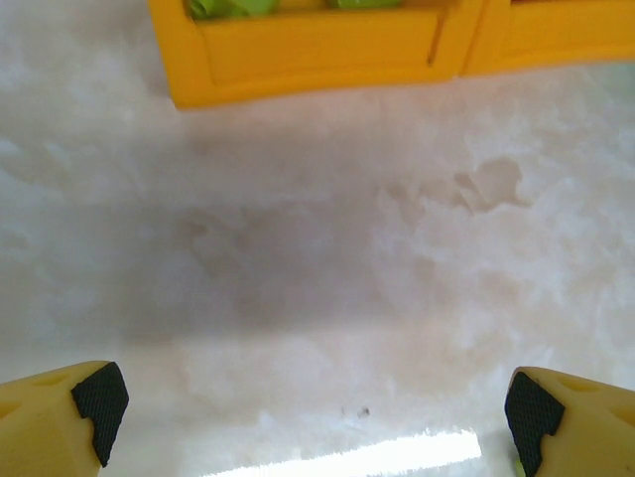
Pixel (400, 410) lies at roughly 177 mm from the camera.
As far as I can tell, pixel (426, 93) is 196 mm from the camera.
As far as I can tell, pixel (629, 216) is 216 mm from the camera.
Taking depth into account, pixel (400, 410) and pixel (300, 279) are 75 mm apart.
Along the optical axis, pixel (300, 279) lies beyond pixel (177, 80) by 40 mm.
From where the picture was taken, pixel (299, 112) is about 181 mm away.
